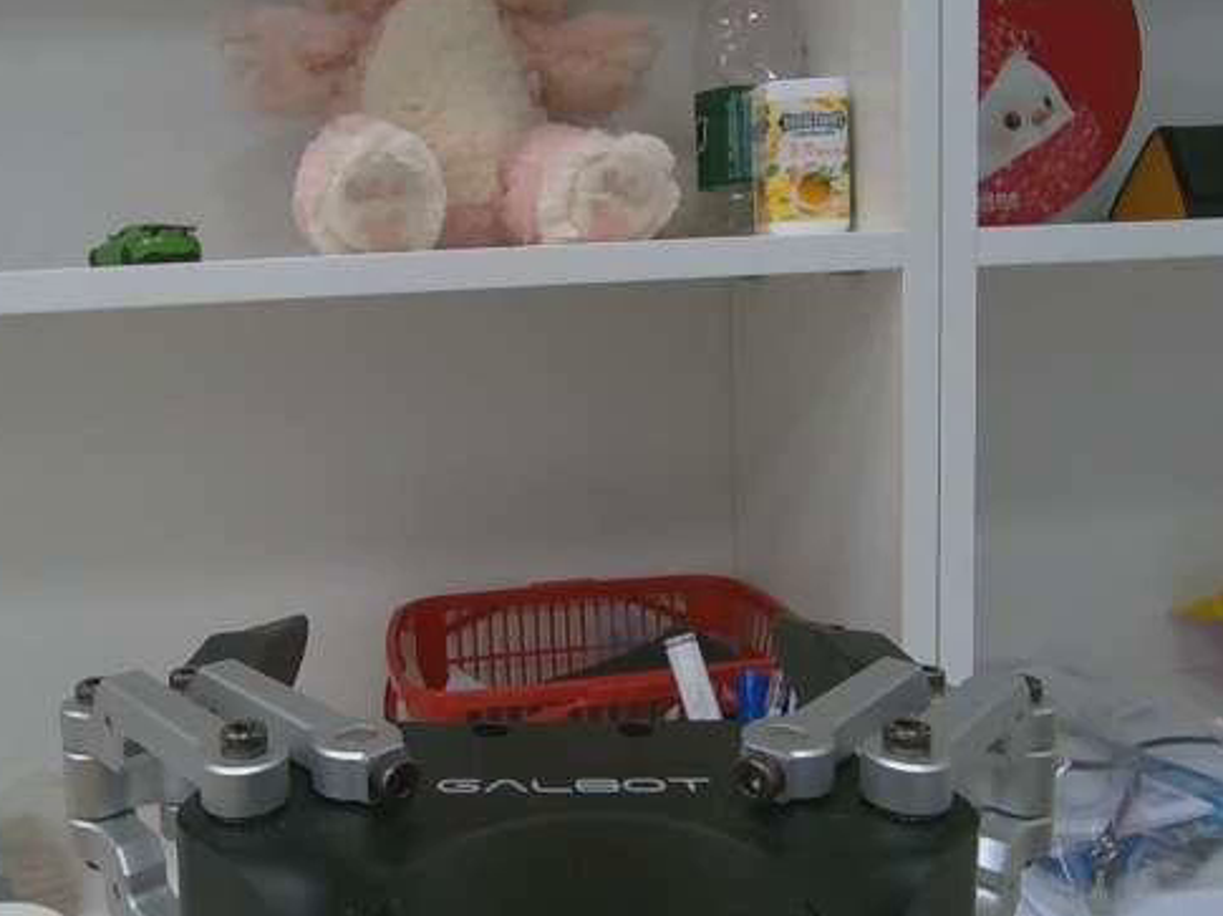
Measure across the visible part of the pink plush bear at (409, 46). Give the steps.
True span ≈ 21.4 cm
Edges: (243, 72), (609, 15)
Span in pixels = √((609 − 243)² + (72 − 15)²) = 370 px
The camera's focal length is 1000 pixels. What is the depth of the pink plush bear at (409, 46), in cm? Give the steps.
Distance from the camera = focal length × true span ÷ span in pixels = 1000 × 21.4 ÷ 370 = 57.8 cm
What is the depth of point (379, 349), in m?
0.69
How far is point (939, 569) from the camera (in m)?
0.49
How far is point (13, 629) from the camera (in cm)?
68.4
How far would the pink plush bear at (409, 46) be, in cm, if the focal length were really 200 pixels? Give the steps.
Distance from the camera = focal length × true span ÷ span in pixels = 200 × 21.4 ÷ 370 = 11.6 cm
